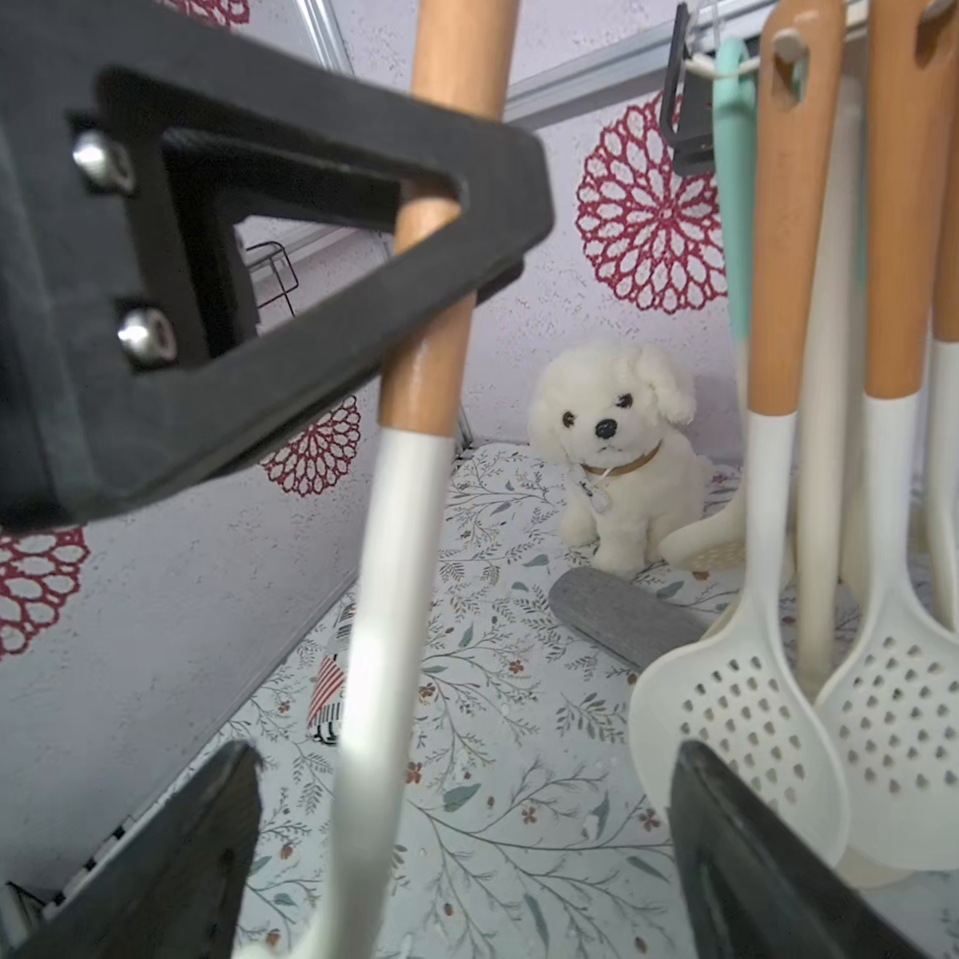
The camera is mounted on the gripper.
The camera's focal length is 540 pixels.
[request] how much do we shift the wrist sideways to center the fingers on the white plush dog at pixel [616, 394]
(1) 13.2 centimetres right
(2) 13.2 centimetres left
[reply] (1)
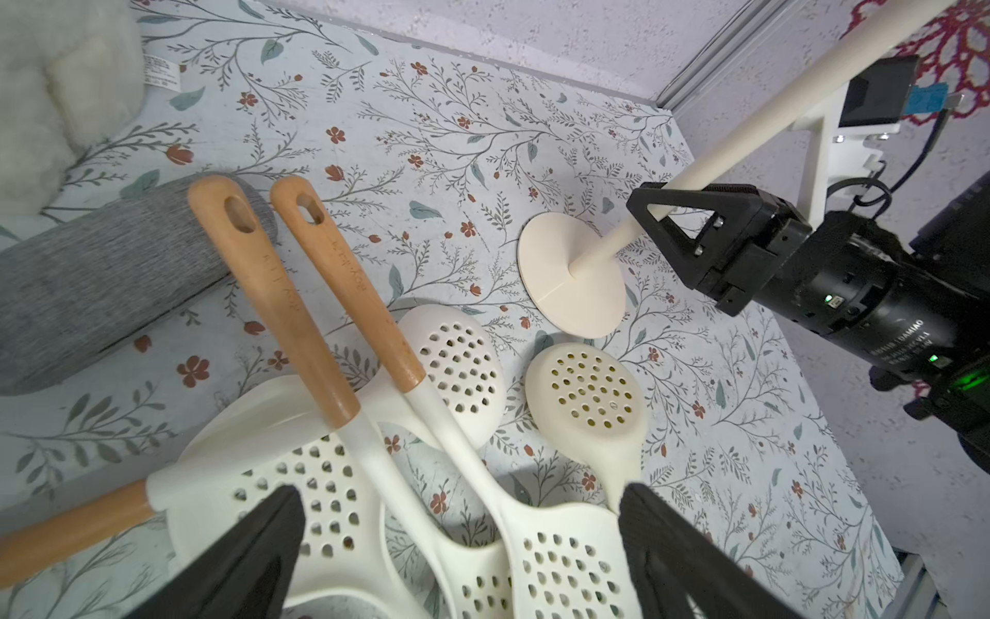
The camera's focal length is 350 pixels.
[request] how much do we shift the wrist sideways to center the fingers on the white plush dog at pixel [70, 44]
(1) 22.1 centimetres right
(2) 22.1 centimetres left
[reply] (2)
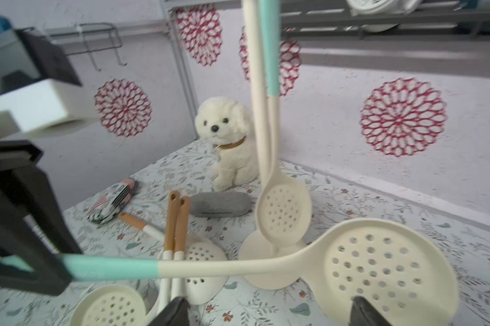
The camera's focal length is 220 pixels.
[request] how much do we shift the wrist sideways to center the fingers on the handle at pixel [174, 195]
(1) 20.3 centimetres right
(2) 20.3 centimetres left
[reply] (2)
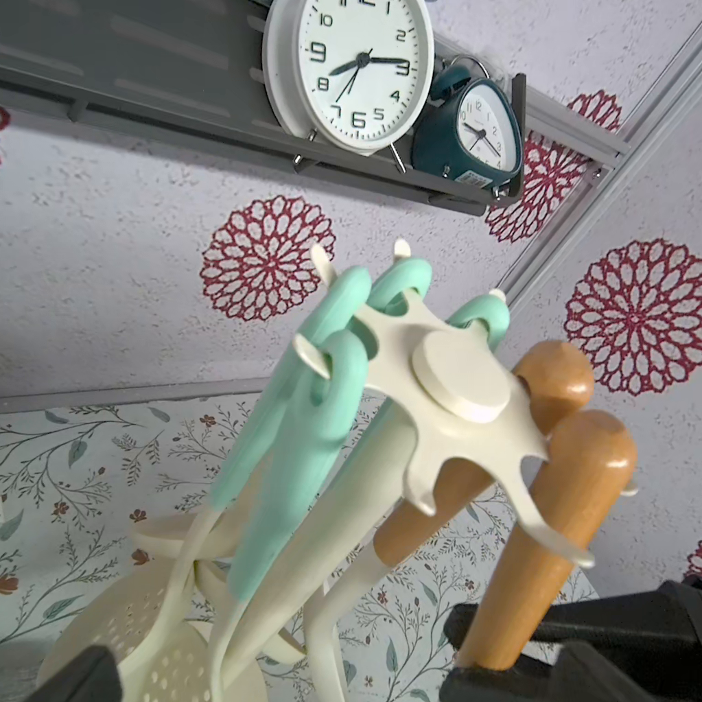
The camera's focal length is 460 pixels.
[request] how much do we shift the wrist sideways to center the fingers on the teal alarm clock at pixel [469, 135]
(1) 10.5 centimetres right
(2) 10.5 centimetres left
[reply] (1)
